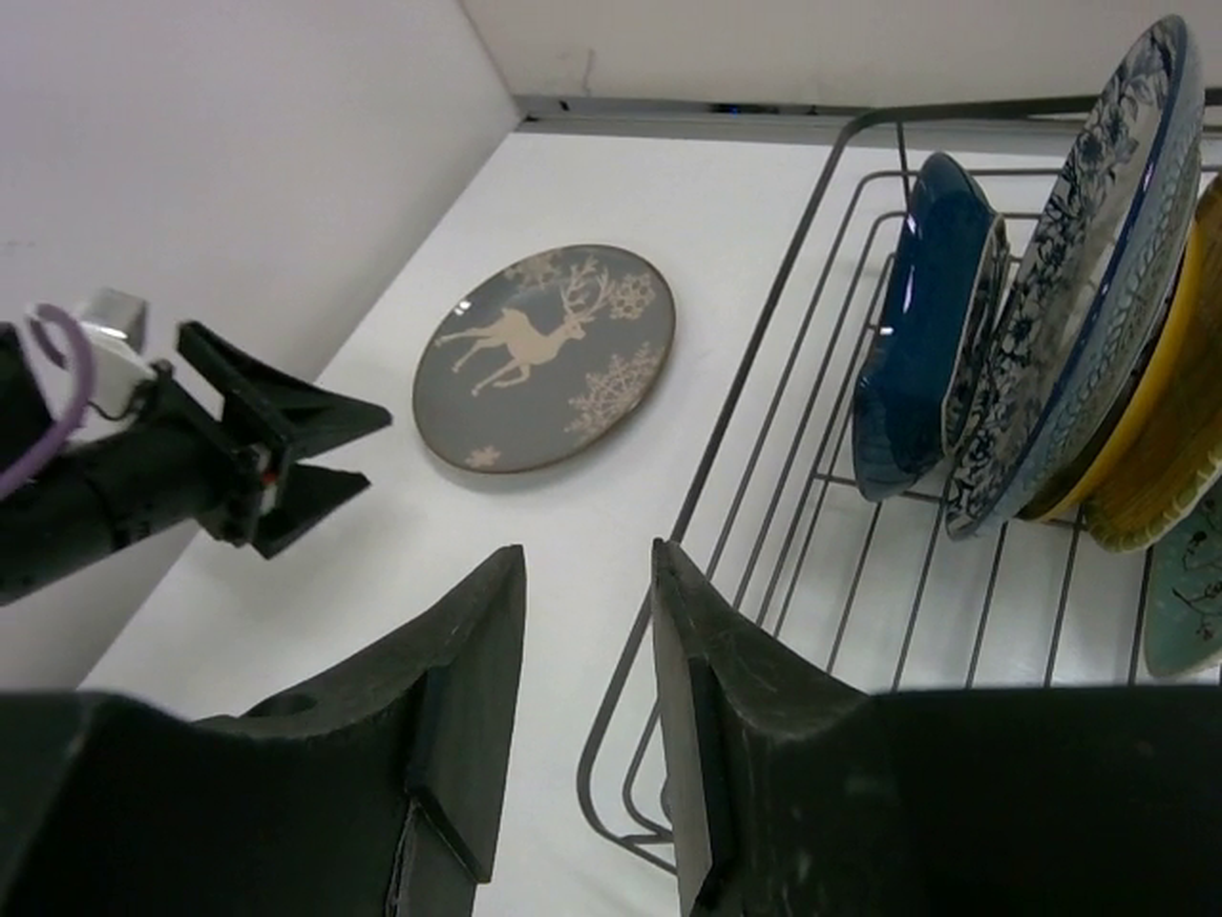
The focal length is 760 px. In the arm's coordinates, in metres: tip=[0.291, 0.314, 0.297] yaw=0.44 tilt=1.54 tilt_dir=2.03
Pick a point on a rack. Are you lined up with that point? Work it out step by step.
Rack: pixel (860, 583)
Where the gripper would land if it went straight down: (821, 838)
Offset right in the image ≈ 0.042 m
Offset up in the image ≈ 0.120 m
Image right, in the arm's axes = (cos(yaw), sin(yaw)) = (cos(0.44), sin(0.44)) = (0.905, 0.426)
Image up, in the arm's axes = (-sin(yaw), cos(yaw)) = (-0.426, 0.905)
Move = offset right · image right + offset up · image up = 0.042 · (0.905, 0.426) + 0.120 · (-0.426, 0.905) = (-0.013, 0.126) m
New position = tip + move = (0.291, 0.314) + (-0.013, 0.126) = (0.278, 0.440) m
Distance to move = √((-0.013)² + 0.126²) = 0.127 m
Lined up (within 0.02 m)? 0.127 ≥ 0.02, so no
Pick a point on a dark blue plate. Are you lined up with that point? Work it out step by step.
Dark blue plate: pixel (919, 377)
Where the gripper would land if it went straight down: (821, 838)
Offset right in the image ≈ 0.087 m
Offset up in the image ≈ 0.142 m
Image right, in the arm's axes = (cos(yaw), sin(yaw)) = (cos(0.44), sin(0.44)) = (0.905, 0.426)
Image up, in the arm's axes = (-sin(yaw), cos(yaw)) = (-0.426, 0.905)
Move = offset right · image right + offset up · image up = 0.087 · (0.905, 0.426) + 0.142 · (-0.426, 0.905) = (0.018, 0.166) m
New position = tip + move = (0.291, 0.314) + (0.018, 0.166) = (0.309, 0.480) m
Distance to move = √(0.018² + 0.166²) = 0.167 m
Lined up (within 0.02 m)? 0.167 ≥ 0.02, so no
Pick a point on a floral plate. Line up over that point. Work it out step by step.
Floral plate: pixel (1075, 363)
Where the gripper would land if it went straight down: (821, 838)
Offset right in the image ≈ 0.127 m
Offset up in the image ≈ 0.093 m
Image right, in the arm's axes = (cos(yaw), sin(yaw)) = (cos(0.44), sin(0.44)) = (0.905, 0.426)
Image up, in the arm's axes = (-sin(yaw), cos(yaw)) = (-0.426, 0.905)
Move = offset right · image right + offset up · image up = 0.127 · (0.905, 0.426) + 0.093 · (-0.426, 0.905) = (0.075, 0.138) m
New position = tip + move = (0.291, 0.314) + (0.075, 0.138) = (0.366, 0.452) m
Distance to move = √(0.075² + 0.138²) = 0.157 m
Already lined up (within 0.02 m)? 0.157 ≥ 0.02, so no
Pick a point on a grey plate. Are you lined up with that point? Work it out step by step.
Grey plate: pixel (554, 348)
Where the gripper would land if it went straight down: (821, 838)
Offset right in the image ≈ -0.136 m
Offset up in the image ≈ 0.345 m
Image right, in the arm's axes = (cos(yaw), sin(yaw)) = (cos(0.44), sin(0.44)) = (0.905, 0.426)
Image up, in the arm's axes = (-sin(yaw), cos(yaw)) = (-0.426, 0.905)
Move = offset right · image right + offset up · image up = -0.136 · (0.905, 0.426) + 0.345 · (-0.426, 0.905) = (-0.270, 0.254) m
New position = tip + move = (0.291, 0.314) + (-0.270, 0.254) = (0.021, 0.568) m
Distance to move = √((-0.270)² + 0.254²) = 0.371 m
Lined up (within 0.02 m)? 0.371 ≥ 0.02, so no
